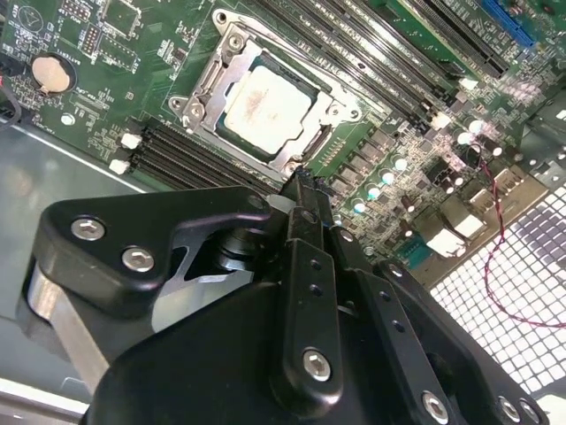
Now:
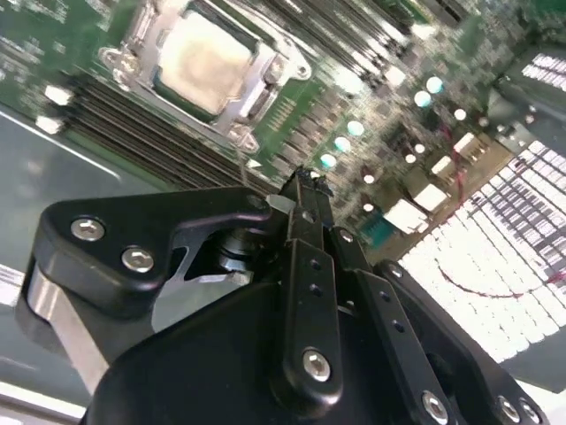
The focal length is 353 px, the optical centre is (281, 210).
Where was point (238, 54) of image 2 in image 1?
[298, 101]
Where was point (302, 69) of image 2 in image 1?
[354, 112]
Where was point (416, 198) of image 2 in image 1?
[453, 225]
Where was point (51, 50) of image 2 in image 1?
[123, 98]
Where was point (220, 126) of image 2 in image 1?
[276, 163]
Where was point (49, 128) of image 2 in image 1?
[119, 170]
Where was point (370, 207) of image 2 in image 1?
[410, 233]
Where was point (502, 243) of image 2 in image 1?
[543, 272]
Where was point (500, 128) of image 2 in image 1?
[532, 162]
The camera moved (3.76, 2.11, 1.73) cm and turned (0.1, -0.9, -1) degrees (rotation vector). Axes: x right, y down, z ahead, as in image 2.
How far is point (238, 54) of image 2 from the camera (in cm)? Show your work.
Same point in image 1: (298, 101)
Lens distortion: small
Corrected for the turn = (298, 101) rotated by (-0.1, 0.9, 1) degrees = (305, 102)
Disparity in x = 305 − 238 = 67 px
Pixels from centre = 305 − 281 = 24 px
Depth = (focal length × move right − pixels from centre × move ahead) ÷ disparity = (353 × 3.76 − 24 × 1.73) ÷ 67 = (1327.28 − 41.52) ÷ 67 = 1285.76 ÷ 67 = 19.2 cm
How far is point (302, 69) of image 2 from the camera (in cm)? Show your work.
Same point in image 1: (354, 112)
Lens distortion: small
Corrected for the turn = (354, 112) rotated by (-0.1, 0.9, 1) degrees = (361, 114)
Disparity in x = 361 − 302 = 59 px
Pixels from centre = 361 − 281 = 80 px
Depth = (focal length × move right − pixels from centre × move ahead) ÷ disparity = (353 × 3.76 − 80 × 1.73) ÷ 59 = (1327.28 − 138.4) ÷ 59 = 1188.88 ÷ 59 = 20.2 cm
